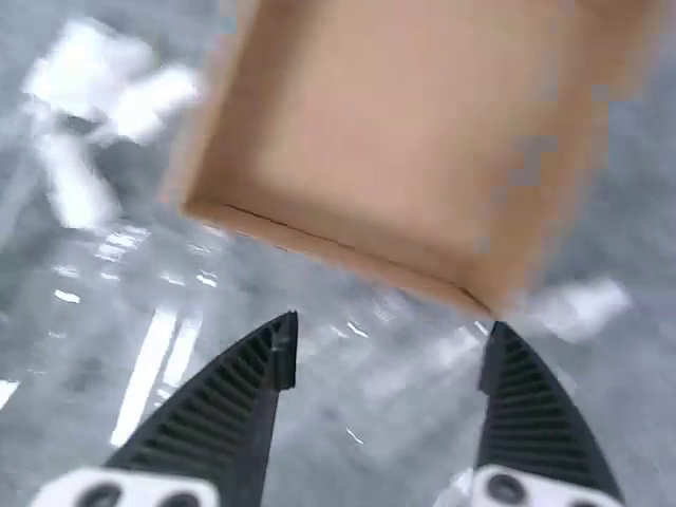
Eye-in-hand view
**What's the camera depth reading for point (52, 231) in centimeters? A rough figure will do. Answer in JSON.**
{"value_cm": 25}

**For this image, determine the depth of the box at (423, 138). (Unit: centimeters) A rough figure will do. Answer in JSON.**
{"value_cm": 26}

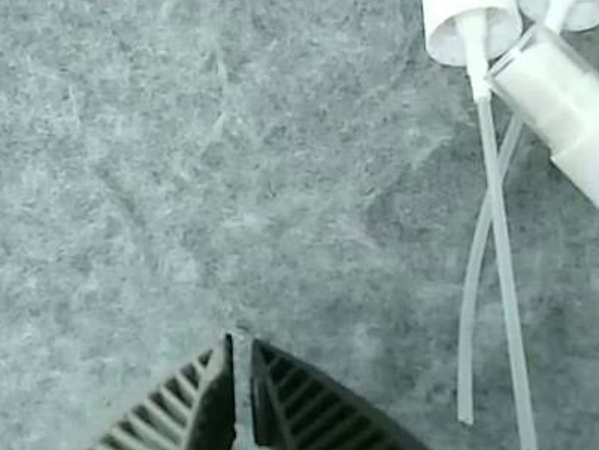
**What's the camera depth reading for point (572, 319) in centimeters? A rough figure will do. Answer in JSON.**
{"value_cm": 15}

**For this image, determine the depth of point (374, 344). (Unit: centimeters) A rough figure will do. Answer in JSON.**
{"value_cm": 16}

